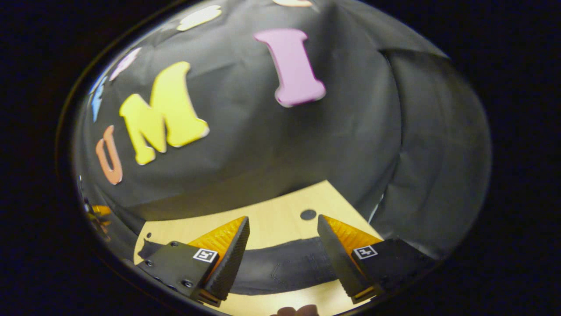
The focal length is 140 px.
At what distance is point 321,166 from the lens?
51.1cm

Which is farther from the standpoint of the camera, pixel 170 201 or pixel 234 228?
pixel 170 201

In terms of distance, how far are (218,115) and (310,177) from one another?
409mm

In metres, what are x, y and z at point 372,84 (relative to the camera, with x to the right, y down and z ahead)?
(0.345, -0.332, 0.359)

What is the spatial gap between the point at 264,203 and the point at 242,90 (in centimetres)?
46.2

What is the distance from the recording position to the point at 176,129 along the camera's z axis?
321 millimetres

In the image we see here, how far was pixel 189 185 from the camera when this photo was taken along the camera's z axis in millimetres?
407

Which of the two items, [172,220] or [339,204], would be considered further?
[172,220]

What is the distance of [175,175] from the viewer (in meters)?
0.38

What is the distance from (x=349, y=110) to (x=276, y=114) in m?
0.26

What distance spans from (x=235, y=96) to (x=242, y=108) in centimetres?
4.3

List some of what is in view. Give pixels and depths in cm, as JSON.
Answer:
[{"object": "desk", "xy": [272, 215], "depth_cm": 46.5}, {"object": "jeans", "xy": [285, 267], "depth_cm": 25.2}]

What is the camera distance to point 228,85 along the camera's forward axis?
0.999 feet

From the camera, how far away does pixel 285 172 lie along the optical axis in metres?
0.48

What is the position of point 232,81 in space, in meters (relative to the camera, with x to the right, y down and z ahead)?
(-0.132, -0.245, 0.302)

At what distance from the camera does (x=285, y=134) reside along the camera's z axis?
0.41m

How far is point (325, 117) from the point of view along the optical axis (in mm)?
410

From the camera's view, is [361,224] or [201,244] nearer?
[201,244]
